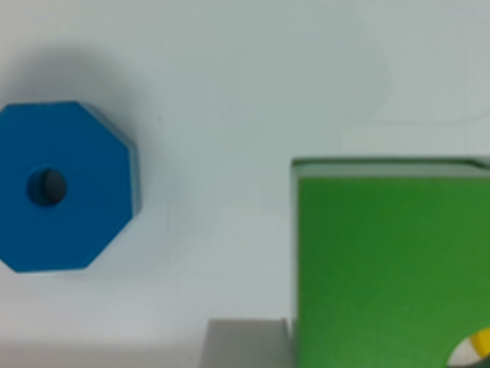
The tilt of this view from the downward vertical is 5°.
